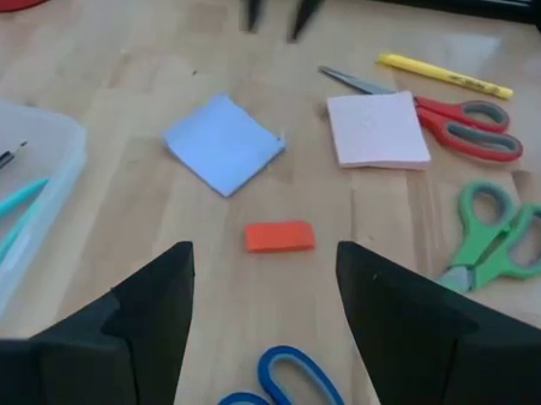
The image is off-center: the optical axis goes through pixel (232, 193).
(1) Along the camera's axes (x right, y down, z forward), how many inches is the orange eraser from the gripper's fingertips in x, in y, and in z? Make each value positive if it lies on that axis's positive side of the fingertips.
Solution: 1.2, 0.5, 6.6
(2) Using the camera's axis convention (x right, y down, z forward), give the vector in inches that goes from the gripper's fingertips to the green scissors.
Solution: 6.7, 1.2, 6.5
